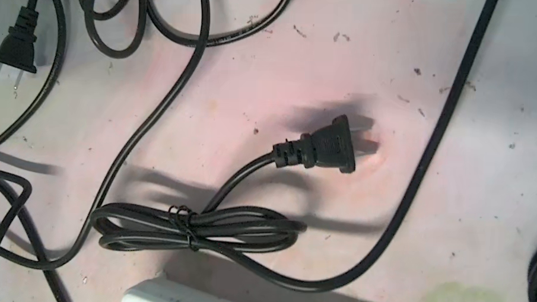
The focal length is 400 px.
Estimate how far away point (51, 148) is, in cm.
28.6
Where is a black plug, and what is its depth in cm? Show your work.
Position in the image: (321, 149)
Edges: (274, 156), (352, 143)
Size in pixels = √((352 - 274)² + (156 - 143)²) = 79 px
Real size ≈ 4.0 cm
Depth = focal length · real size / size in pixels = 400 · 4.0 / 79 = 20.3 cm
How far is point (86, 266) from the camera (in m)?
0.27
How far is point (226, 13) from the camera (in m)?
0.25
